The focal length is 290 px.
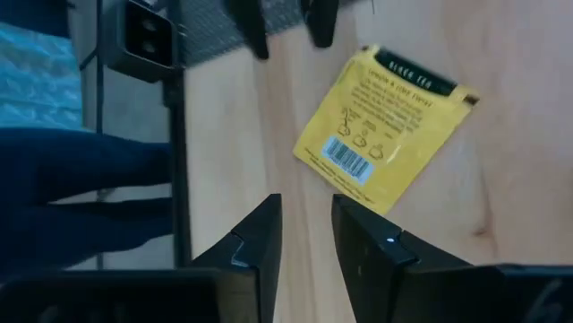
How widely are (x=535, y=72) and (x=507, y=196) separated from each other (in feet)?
0.18

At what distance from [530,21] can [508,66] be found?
0.068ft

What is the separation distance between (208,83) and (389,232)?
0.19 m

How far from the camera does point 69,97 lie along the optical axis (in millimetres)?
1871

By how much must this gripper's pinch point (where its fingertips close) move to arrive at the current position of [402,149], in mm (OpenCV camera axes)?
(47, -24, 34)

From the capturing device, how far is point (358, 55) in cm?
16.3

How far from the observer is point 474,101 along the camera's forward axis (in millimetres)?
133

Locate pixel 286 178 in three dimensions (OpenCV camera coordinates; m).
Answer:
(0.002, 0.011, 0.182)

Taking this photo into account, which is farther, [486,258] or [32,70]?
[32,70]

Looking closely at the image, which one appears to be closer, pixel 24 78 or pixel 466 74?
pixel 466 74

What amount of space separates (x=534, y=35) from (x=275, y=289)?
150 millimetres

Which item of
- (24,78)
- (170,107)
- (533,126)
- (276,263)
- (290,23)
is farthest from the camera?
(24,78)

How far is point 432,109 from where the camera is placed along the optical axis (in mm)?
139

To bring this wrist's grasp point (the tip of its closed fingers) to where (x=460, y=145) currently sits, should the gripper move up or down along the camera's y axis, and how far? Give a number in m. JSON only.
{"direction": "up", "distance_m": 0.025}

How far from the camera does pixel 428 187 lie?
13.9 centimetres

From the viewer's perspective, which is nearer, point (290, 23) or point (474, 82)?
point (474, 82)

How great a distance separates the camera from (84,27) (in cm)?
202.8

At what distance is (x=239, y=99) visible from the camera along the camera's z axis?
0.21 m

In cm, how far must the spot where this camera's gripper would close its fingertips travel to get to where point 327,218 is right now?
6.1

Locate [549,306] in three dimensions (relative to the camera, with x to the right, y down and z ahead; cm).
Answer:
(3.3, 1.8, 3.6)

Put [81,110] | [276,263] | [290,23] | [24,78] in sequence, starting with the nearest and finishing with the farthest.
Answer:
[276,263] < [290,23] < [24,78] < [81,110]

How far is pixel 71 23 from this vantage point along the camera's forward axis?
2.13 m

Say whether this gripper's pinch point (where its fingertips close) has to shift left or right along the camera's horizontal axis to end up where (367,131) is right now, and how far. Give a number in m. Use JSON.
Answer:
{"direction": "right", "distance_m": 0.033}

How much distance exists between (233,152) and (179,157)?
0.05 metres

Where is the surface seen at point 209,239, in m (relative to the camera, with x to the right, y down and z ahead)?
(-0.054, 0.056, 0.209)

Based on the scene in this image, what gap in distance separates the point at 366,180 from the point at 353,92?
0.158ft

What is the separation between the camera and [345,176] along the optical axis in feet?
0.52
